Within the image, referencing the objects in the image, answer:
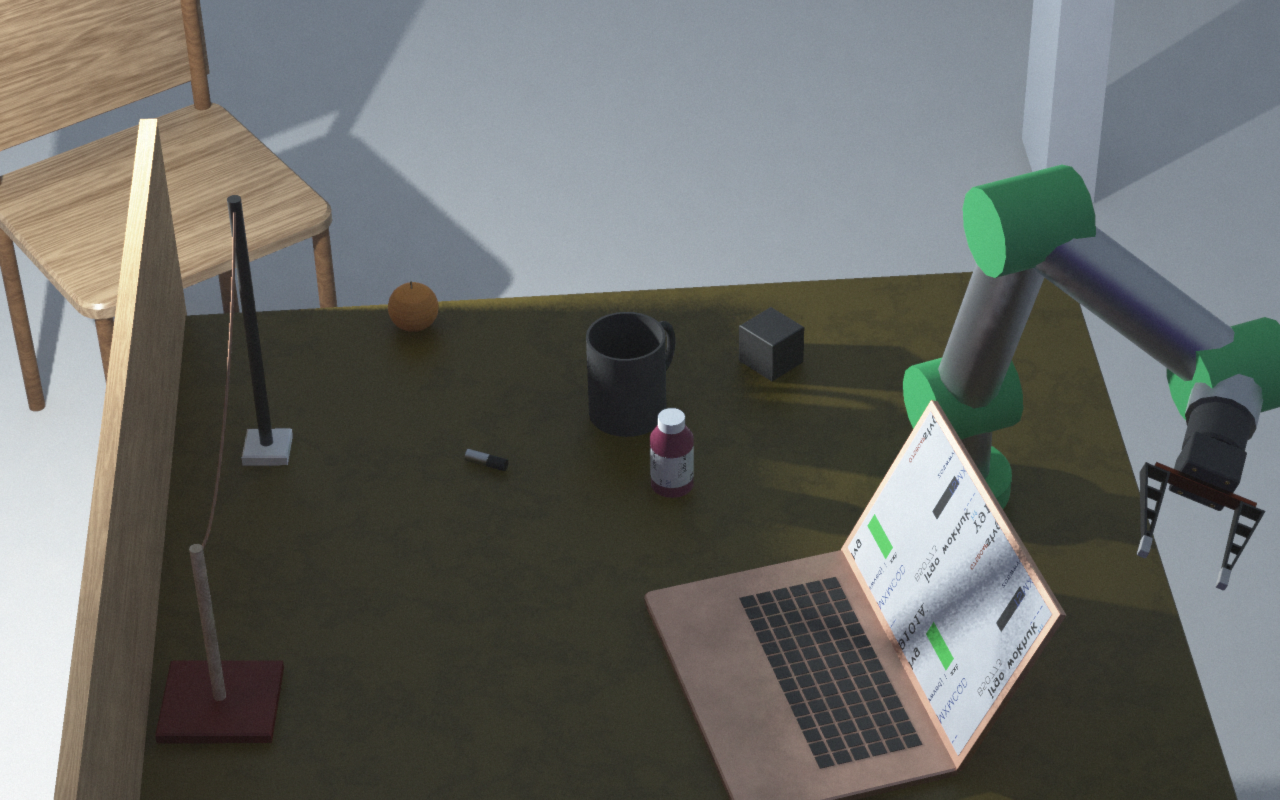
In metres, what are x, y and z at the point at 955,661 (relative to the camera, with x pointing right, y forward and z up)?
(0.323, 2.832, -0.268)

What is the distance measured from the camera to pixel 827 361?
3.332 metres

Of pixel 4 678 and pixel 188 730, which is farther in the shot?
pixel 4 678

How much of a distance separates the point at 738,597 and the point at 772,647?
86 millimetres

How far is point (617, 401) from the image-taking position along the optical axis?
3197mm

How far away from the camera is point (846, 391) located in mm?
3287

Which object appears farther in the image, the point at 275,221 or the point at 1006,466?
the point at 275,221

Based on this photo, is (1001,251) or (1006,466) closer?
(1001,251)

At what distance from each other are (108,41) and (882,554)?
195.4 cm

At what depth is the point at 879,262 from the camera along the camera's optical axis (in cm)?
499.1

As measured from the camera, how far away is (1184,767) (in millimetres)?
2809

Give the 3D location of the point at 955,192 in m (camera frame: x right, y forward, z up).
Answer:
(0.588, 5.156, 0.387)

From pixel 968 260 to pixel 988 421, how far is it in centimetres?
199.4

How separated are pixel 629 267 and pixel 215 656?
224.4 cm

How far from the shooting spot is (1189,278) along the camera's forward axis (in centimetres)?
493.7

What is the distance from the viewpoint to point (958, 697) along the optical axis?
2.816m

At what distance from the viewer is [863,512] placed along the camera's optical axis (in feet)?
9.942
